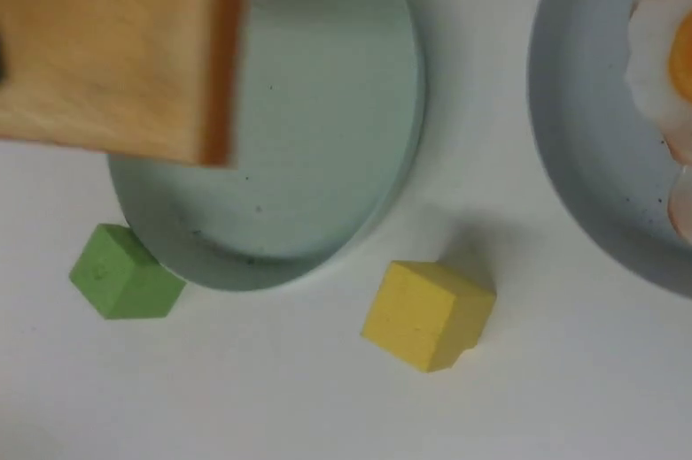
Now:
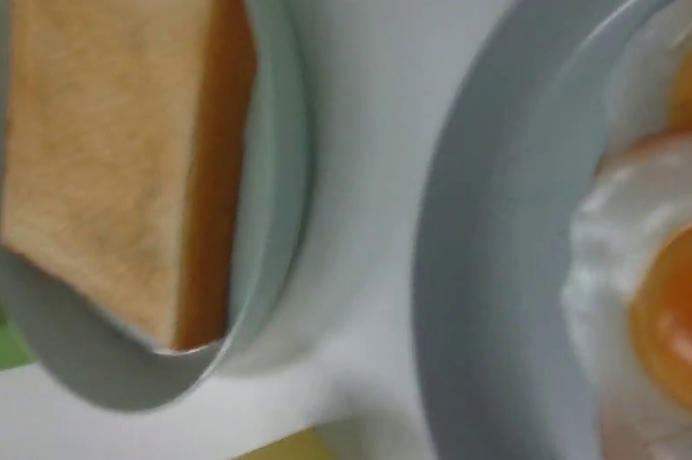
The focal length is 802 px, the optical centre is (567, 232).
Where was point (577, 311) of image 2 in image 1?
[636, 82]
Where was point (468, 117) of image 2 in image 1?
[552, 0]
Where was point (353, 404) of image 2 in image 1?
[471, 232]
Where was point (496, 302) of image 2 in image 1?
[576, 114]
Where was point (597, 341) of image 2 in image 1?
[651, 93]
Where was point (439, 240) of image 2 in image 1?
[540, 76]
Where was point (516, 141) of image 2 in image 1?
[578, 17]
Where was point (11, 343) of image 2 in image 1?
[158, 290]
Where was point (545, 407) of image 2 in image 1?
[616, 168]
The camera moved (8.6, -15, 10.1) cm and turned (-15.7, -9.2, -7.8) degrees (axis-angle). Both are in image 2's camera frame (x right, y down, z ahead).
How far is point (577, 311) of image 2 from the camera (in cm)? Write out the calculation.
Match in image 1: (636, 82)
Lens distortion: small
Without the rotation = (636, 82) rotated by (15.7, 9.2, 7.8) degrees = (821, -151)
Disparity in y = -151 - 311 = -462 px
Pixels from centre = -151 - 232 = -383 px
Depth = (focal length × move down - pixels from centre × move ahead) / disparity = (802 × (-15) - (-383) × 10.1) / (-462) = (-12030 - (-3868.3)) / (-462) = -8161.7 / (-462) = 17.7 cm
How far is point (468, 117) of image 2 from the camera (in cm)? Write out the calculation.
Match in image 1: (552, 0)
Lens distortion: small
Without the rotation = (552, 0) rotated by (15.7, 9.2, 7.8) degrees = (742, -262)
Disparity in y = -262 - 117 = -379 px
Pixels from centre = -262 - 232 = -494 px
Depth = (focal length × move down - pixels from centre × move ahead) / disparity = (802 × (-15) - (-494) × 10.1) / (-379) = (-12030 - (-4989.4)) / (-379) = -7040.6 / (-379) = 18.6 cm
